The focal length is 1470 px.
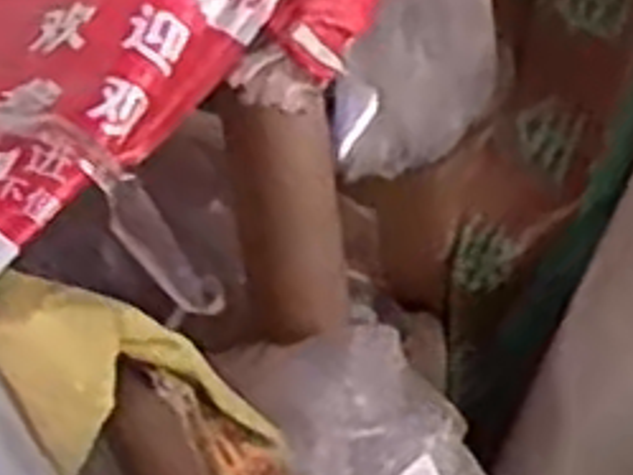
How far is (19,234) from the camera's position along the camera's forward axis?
733 millimetres

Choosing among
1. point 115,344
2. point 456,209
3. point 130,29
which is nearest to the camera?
point 115,344

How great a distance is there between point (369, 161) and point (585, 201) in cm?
18.8

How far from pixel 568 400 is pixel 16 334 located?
686 mm

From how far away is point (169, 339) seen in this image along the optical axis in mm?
753

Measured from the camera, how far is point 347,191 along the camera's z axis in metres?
1.187

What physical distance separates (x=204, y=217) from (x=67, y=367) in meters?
0.570

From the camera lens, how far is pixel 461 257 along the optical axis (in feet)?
4.116

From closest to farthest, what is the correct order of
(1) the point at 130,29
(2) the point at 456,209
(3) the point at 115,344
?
(3) the point at 115,344 < (1) the point at 130,29 < (2) the point at 456,209

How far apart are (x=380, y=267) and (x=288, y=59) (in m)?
0.351

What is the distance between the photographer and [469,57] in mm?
1212

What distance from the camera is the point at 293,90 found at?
941 mm

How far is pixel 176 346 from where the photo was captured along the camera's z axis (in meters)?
0.762

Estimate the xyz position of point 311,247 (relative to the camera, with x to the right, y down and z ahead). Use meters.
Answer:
(-0.004, 0.008, 1.119)

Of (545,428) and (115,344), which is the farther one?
(545,428)

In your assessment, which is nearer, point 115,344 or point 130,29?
point 115,344

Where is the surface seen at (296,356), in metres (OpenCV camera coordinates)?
(-0.015, 0.085, 1.043)

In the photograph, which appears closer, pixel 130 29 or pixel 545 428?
pixel 130 29

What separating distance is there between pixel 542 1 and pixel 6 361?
68.1 centimetres

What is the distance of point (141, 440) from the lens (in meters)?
0.797

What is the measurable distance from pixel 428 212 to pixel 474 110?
0.305 feet

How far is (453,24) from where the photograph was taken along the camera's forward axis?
3.954ft

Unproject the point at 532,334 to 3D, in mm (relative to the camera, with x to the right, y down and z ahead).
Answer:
(185, 83, 1270)
